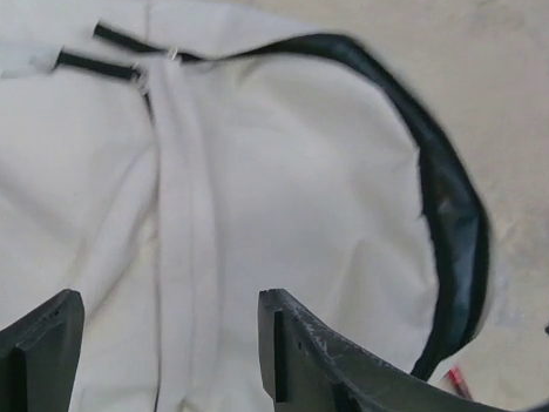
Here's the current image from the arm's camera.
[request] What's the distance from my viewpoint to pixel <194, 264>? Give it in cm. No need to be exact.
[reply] 28 centimetres.
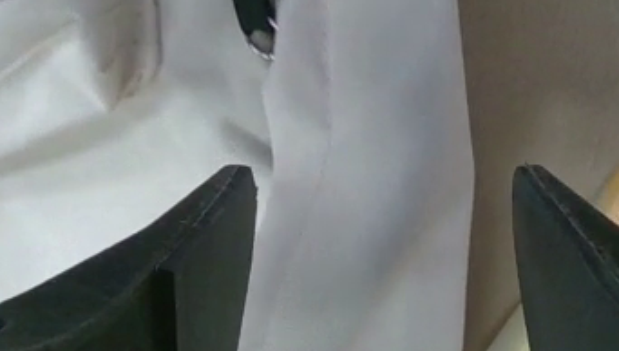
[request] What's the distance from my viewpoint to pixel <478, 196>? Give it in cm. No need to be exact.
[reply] 23 centimetres.
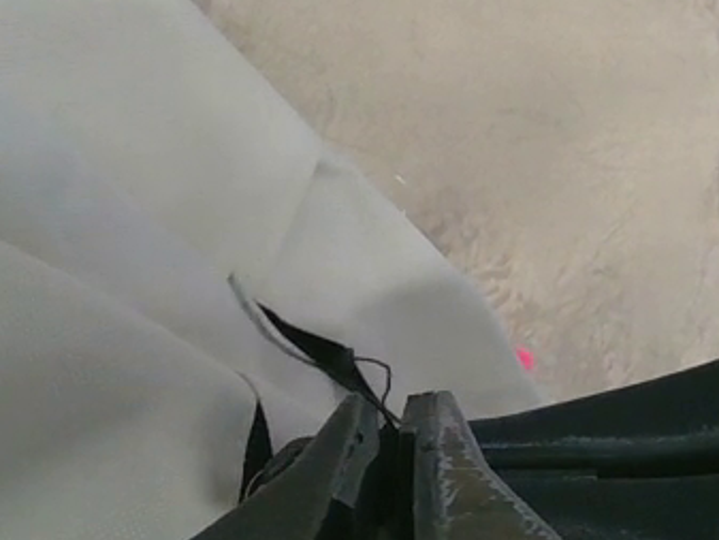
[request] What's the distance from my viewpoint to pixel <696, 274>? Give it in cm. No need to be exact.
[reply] 50 centimetres.
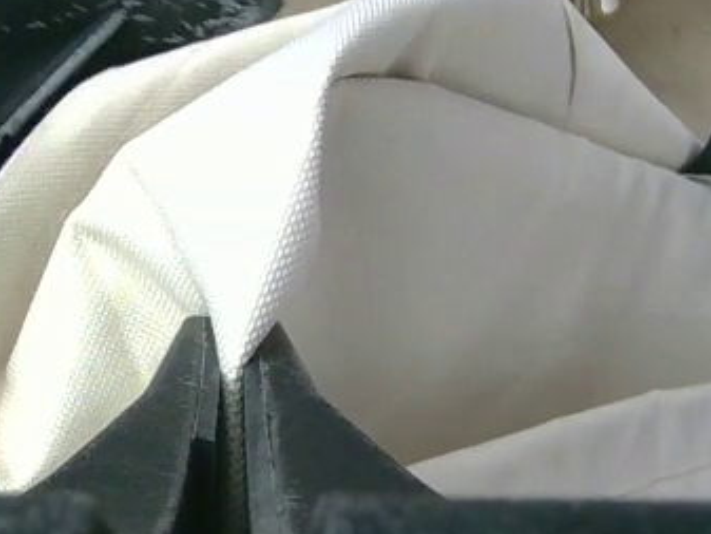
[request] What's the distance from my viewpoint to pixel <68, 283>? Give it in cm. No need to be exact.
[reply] 15 centimetres.
